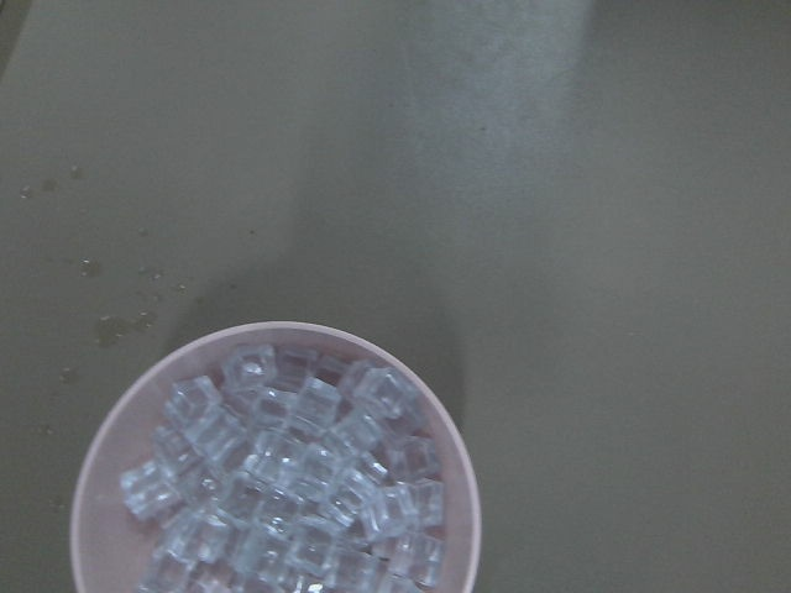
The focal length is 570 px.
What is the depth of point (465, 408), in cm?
37.6
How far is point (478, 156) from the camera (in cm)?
39.4
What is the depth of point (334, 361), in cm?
32.6
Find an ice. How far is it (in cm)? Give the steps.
Position in the image: (150, 497)
Edges: (132, 470), (161, 513)
Apparent span = sqrt((161 - 132)^2 + (513 - 470)^2) = 52 px
True span ≈ 2.8 cm
Depth = focal length * true span / apparent span = 570 * 2.8 / 52 = 30.7 cm
